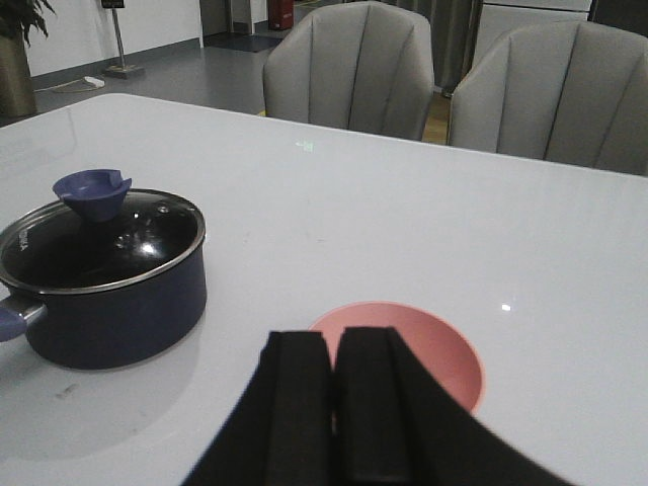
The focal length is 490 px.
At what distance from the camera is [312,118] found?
1359 mm

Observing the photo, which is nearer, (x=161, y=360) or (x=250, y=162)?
(x=161, y=360)

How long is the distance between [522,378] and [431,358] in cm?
8.6

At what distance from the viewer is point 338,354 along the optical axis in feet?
0.367

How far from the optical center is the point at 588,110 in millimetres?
1086

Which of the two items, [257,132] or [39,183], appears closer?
[39,183]

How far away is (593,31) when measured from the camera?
108.1cm

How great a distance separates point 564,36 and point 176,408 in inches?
43.73

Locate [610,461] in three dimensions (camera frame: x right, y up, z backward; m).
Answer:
(0.199, -0.162, -0.354)

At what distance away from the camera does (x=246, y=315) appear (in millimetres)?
479

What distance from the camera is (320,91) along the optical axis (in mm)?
1331

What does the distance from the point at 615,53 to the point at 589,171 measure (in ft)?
1.402

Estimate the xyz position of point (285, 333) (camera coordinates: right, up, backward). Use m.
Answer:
(-0.010, -0.023, -0.112)

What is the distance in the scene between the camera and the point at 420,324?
401 mm

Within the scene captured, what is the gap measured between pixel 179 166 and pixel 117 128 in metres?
0.226

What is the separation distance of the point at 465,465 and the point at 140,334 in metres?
0.384

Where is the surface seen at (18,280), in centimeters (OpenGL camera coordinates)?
(-23.1, -3.6, -37.4)

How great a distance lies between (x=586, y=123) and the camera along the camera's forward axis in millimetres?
1092

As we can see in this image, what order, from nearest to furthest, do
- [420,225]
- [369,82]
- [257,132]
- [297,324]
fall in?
[297,324] < [420,225] < [257,132] < [369,82]

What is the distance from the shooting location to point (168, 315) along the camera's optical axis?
0.420 metres

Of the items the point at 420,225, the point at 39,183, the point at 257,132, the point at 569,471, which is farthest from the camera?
the point at 257,132

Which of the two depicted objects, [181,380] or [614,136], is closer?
[181,380]

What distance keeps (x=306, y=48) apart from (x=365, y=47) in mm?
152
